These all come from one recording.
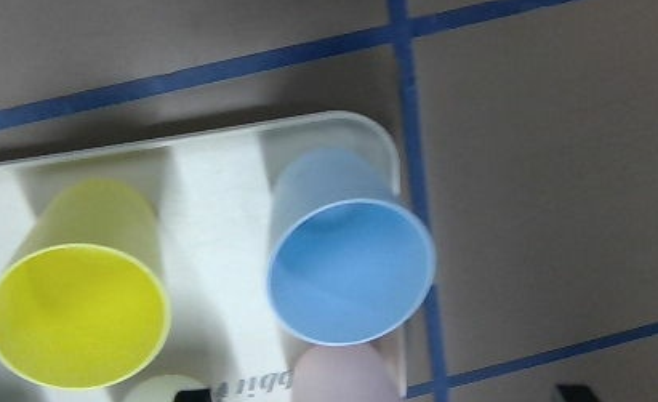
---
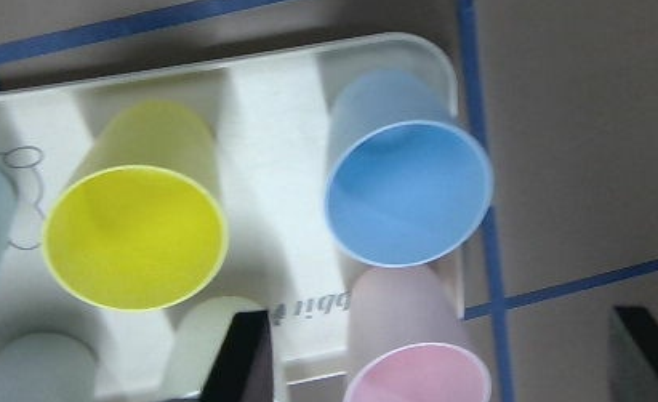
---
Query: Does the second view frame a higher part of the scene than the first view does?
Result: no
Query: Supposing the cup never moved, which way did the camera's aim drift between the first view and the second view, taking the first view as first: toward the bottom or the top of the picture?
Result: the bottom
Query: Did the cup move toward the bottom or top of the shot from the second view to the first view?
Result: bottom
